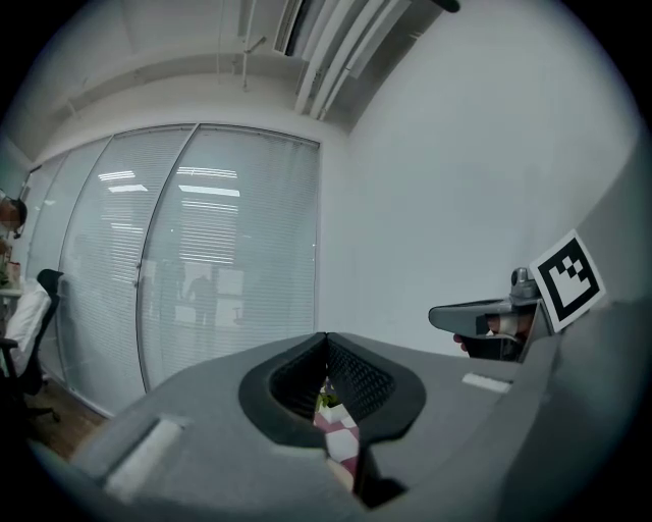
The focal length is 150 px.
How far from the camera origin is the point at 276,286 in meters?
0.840

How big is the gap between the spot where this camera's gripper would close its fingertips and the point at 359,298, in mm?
880

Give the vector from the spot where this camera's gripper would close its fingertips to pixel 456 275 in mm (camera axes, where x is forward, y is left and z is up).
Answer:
(321, -438, 0)

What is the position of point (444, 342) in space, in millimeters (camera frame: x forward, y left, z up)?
(427, -419, -290)

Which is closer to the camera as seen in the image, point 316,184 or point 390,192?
point 390,192

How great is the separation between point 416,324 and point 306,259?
2.220ft

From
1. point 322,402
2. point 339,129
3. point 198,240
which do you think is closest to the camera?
point 322,402

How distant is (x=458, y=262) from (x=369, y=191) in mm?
727

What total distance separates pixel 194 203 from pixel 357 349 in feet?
3.699

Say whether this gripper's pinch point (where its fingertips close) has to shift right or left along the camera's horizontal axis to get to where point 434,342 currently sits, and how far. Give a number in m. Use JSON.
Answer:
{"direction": "right", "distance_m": 0.394}

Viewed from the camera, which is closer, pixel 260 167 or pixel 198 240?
pixel 198 240

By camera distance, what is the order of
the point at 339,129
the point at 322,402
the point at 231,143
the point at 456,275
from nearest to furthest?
the point at 322,402, the point at 456,275, the point at 231,143, the point at 339,129

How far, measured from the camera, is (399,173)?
70.8 cm

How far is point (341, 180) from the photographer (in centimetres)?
113.3

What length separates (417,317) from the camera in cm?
55.7

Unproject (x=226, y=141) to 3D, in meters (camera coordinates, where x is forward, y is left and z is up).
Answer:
(0.876, 0.754, 0.905)

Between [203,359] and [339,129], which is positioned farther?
[339,129]

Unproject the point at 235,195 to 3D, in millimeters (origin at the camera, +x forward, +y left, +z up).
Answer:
(847, 566, 408)

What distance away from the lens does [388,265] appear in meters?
0.752

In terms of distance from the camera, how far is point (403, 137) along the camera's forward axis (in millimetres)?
667

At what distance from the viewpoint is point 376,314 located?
78.7cm

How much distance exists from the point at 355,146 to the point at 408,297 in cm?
131.3

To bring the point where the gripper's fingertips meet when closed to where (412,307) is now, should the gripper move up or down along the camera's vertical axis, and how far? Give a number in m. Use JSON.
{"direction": "down", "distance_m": 0.147}

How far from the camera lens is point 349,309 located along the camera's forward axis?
3.080 ft

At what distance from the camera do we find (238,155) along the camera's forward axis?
896mm

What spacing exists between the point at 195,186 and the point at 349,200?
3.557ft

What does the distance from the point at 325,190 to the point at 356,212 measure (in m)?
0.276
